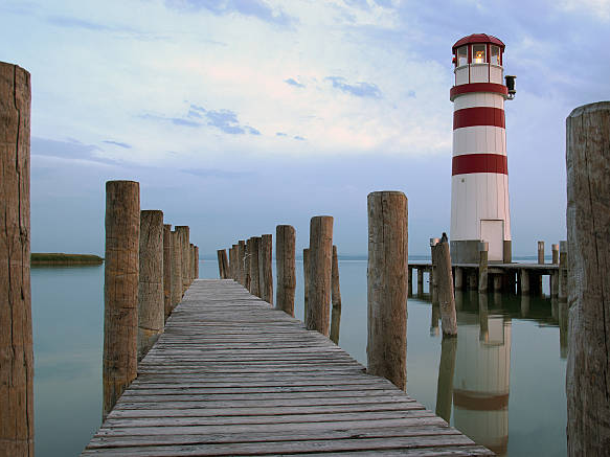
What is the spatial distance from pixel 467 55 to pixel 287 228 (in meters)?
16.3

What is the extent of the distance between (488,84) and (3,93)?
20886 mm

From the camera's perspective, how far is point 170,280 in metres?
8.39

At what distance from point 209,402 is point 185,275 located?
11.3 m

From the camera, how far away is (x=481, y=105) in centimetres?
2072

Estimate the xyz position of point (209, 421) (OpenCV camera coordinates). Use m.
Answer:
(-0.55, 1.12, 3.09)

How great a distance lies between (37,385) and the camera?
9.05 meters

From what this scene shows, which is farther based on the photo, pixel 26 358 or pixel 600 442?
pixel 26 358

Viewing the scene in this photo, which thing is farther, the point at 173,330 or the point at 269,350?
the point at 173,330

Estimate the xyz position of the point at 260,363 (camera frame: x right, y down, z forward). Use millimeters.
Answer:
(-400, 1200, 4757)

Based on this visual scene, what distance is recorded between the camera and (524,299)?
20.5 m

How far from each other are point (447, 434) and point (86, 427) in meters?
5.49

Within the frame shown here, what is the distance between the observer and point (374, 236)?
411cm

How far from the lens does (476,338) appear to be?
1261 cm

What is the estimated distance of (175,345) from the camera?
5.65m

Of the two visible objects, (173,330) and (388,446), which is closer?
(388,446)

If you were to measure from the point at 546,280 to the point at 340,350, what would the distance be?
38874mm

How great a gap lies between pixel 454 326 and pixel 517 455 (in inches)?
221

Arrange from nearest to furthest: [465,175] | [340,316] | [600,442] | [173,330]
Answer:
[600,442], [173,330], [340,316], [465,175]

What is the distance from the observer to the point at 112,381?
153 inches

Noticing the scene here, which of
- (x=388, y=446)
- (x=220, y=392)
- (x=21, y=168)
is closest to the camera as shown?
(x=21, y=168)

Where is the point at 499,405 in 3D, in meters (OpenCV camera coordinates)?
(2.74, 2.49, 7.51)

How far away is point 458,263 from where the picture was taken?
22.2 metres
